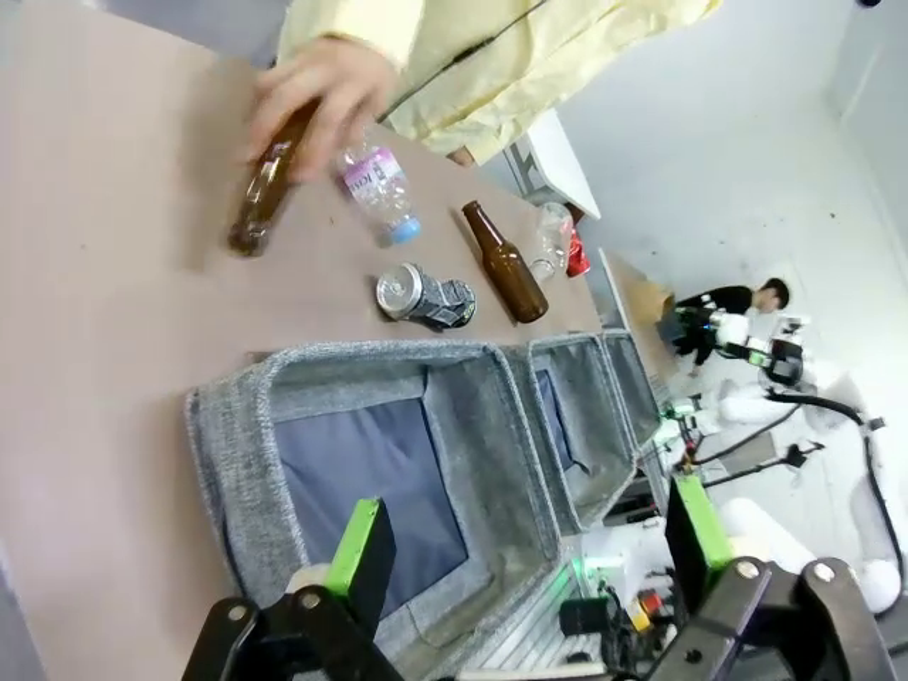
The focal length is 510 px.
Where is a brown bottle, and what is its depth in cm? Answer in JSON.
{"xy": [502, 261], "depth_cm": 69.1}
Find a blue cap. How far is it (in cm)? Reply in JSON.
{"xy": [405, 230], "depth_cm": 50.5}
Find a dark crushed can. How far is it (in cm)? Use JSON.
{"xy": [407, 294], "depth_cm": 46.6}
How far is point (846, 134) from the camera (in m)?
2.744
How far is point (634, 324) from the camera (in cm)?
220.6
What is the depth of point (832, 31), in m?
2.096
